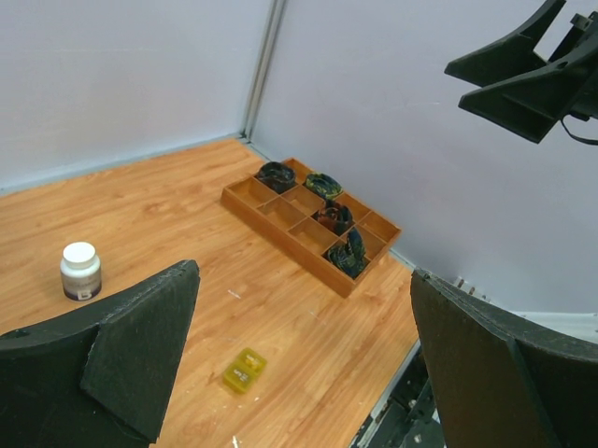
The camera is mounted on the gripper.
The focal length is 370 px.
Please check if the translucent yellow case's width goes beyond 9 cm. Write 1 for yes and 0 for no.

0

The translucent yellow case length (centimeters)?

6.0 cm

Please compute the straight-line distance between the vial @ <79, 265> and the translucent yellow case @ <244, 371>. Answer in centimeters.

27.2 cm

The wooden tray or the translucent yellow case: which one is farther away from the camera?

The wooden tray

